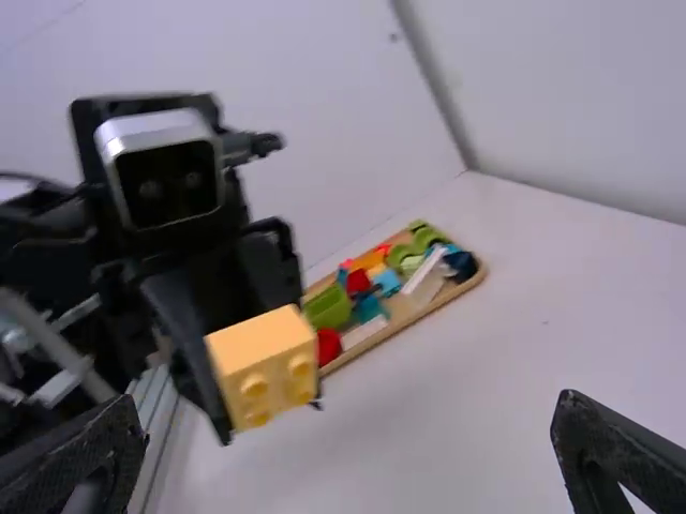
Could you tell me whether the yellow block seen at (263, 356) would fit into a gap 70 mm wide? Answer: yes
